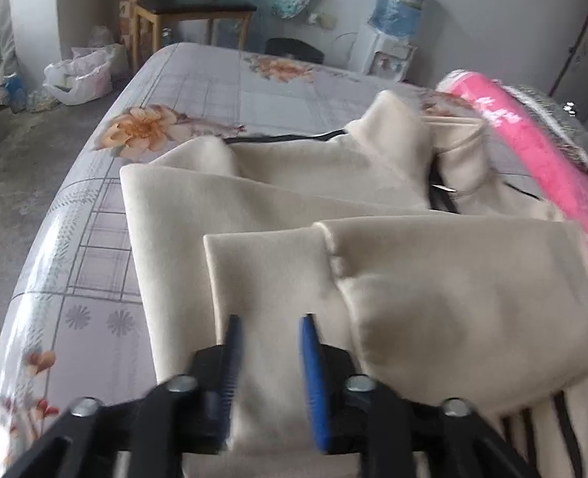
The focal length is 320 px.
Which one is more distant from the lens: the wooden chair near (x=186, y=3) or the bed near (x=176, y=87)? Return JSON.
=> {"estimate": "wooden chair"}
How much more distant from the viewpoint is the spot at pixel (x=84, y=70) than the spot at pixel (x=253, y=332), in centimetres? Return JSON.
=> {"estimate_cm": 84.5}
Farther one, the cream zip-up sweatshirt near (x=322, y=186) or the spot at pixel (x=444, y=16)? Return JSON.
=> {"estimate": "spot at pixel (x=444, y=16)"}
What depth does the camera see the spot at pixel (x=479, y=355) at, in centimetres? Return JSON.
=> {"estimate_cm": 17.2}
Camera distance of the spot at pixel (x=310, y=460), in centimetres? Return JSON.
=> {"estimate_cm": 11.8}
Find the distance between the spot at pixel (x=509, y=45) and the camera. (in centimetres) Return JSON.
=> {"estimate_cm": 152.8}
